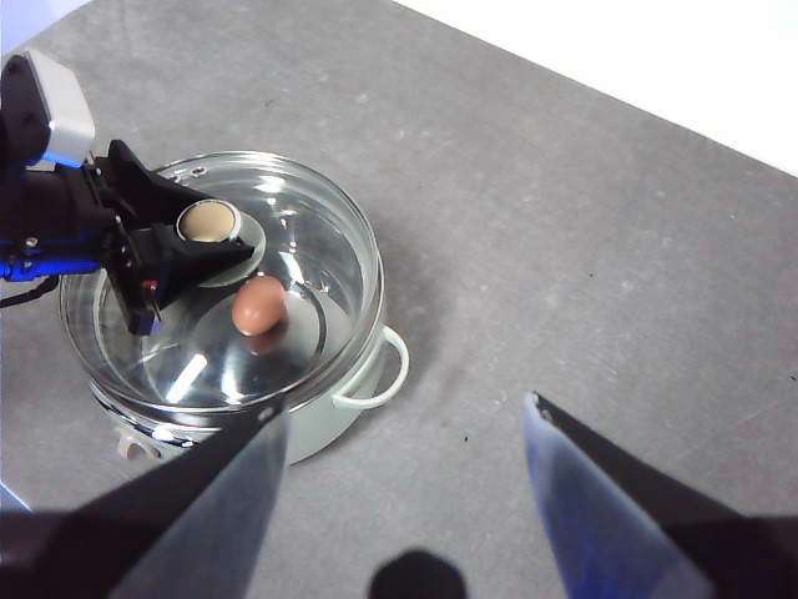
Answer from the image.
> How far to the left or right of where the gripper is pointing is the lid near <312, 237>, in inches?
3.4 inches to the left
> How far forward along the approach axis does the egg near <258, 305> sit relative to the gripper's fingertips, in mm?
Roughly 335 millimeters
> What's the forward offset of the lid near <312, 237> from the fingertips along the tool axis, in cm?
Roughly 37.7 centimeters
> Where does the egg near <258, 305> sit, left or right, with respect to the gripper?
Left
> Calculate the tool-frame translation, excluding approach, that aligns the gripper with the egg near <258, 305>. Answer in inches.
5.1 inches to the left, 4.3 inches down
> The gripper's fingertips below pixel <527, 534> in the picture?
No
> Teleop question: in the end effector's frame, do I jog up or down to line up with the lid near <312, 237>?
Down
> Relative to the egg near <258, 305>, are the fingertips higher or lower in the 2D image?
Lower
